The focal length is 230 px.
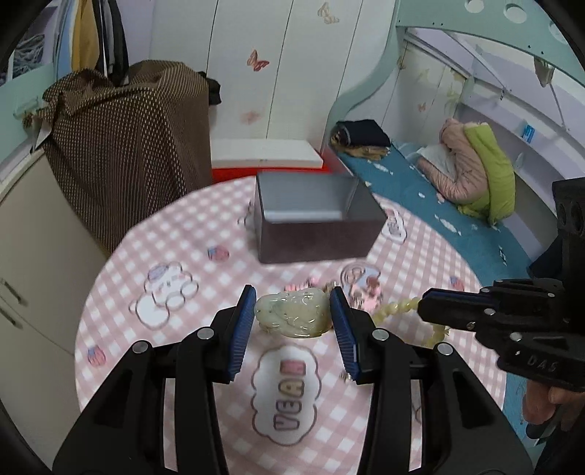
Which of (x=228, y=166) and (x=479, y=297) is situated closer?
(x=479, y=297)

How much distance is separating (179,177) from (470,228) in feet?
4.416

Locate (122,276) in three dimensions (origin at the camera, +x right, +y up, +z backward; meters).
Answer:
(-0.197, -0.048, -0.202)

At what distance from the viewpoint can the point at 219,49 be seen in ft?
2.737

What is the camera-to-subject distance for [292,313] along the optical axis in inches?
4.75

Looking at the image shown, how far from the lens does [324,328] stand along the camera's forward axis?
119mm

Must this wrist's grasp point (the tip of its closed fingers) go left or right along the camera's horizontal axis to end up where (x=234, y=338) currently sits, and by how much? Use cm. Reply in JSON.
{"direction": "left", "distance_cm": 2.2}

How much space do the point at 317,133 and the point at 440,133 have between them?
2.816 feet

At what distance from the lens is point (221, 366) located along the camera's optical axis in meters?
0.063

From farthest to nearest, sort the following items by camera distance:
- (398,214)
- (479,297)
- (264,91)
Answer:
(264,91) → (398,214) → (479,297)

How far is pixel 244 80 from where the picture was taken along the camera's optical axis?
1.010 m

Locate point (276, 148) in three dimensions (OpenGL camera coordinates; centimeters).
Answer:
(-9.5, 49.2, -120.8)

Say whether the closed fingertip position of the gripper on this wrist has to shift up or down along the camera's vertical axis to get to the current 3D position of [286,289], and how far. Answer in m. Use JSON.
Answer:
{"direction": "down", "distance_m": 0.022}

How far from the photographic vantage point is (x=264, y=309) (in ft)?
0.400

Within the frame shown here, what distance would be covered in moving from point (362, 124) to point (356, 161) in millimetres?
266

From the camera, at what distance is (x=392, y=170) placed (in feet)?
3.894

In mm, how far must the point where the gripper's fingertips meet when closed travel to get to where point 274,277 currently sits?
116

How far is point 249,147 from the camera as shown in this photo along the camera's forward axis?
1183 millimetres

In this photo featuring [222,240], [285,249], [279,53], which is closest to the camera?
[285,249]

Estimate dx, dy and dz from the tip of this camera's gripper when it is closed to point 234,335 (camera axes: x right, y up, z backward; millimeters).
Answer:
(-22, -4, 52)

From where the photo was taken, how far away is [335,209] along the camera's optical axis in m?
0.336

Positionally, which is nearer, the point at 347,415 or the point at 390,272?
the point at 347,415

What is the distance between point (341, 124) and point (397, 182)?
466mm

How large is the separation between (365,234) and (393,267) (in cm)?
7.5

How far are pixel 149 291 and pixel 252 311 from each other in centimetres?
16.1

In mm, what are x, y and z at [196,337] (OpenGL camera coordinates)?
(-36, -38, -73)

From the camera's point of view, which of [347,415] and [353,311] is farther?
[347,415]
